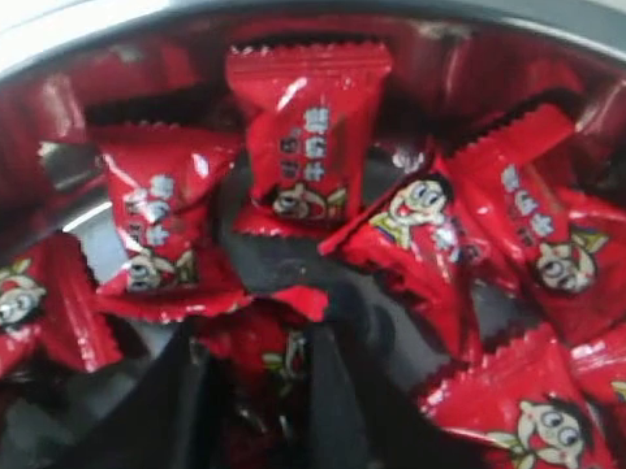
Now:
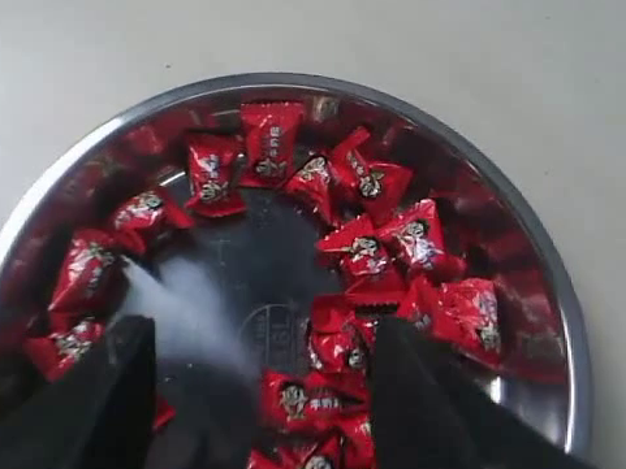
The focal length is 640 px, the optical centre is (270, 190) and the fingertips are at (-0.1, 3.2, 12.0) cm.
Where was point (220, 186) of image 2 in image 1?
[172, 263]
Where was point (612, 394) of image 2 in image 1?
out of view
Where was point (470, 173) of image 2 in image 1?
out of view
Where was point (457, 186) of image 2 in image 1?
out of view
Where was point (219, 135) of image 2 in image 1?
[179, 121]
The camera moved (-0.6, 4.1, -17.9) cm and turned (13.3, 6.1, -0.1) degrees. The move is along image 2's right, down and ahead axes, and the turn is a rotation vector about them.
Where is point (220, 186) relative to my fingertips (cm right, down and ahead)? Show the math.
In image 1: (172, 263)
Lens distortion: small
With the camera's turn undone = (172, 263) rotated by (-13.3, -6.1, 0.1) degrees = (93, 424)
Shift in y = 424 - 186 = 238 px
Pixels from centre = 424 - 190 = 234 px
Depth = (focal length × move down - pixels from centre × move ahead) / shift = (640 × 4.1 - 234 × (-17.9)) / 238 = (2624 - (-4188.6)) / 238 = 6812.6 / 238 = 28.6 cm
Right of the camera = (x - centre x) × depth / focal length = (220 - 270) × 28.6 / 640 = -2.2 cm
Down from the camera = (y - centre y) × depth / focal length = (186 - 190) × 28.6 / 640 = -0.2 cm
From the fingertips = (right, down, depth) - fingertips = (-2.2, -0.2, 28.6) - (-0.1, 3.2, 12.0) = (-2.1, -3.4, 16.6) cm
Between the fingers? no
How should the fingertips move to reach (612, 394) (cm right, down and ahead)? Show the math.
In image 1: out of view, so can't triangulate
Depth by eye ≈ 27.5 cm
Right of the camera ≈ 14.5 cm
Down from the camera ≈ 8.6 cm
From the fingertips = (right, down, depth) - fingertips = (14.5, 8.6, 27.5) - (-0.1, 3.2, 12.0) = (14.6, 5.4, 15.5) cm
Between the fingers? no
